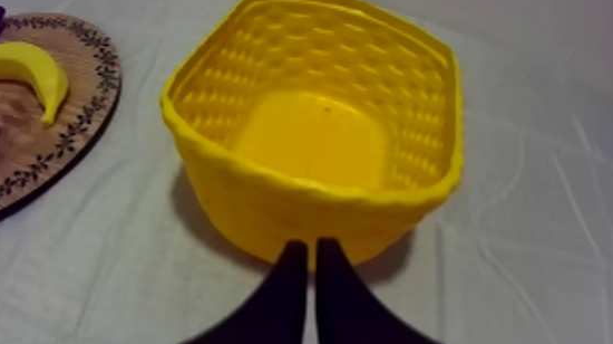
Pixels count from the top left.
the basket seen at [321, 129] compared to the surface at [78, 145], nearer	the surface at [78, 145]
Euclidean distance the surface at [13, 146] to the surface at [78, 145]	6.5 cm
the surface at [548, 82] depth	56.3 cm
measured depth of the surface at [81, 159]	31.5 cm
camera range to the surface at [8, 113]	33.0 cm
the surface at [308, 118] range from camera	39.0 cm
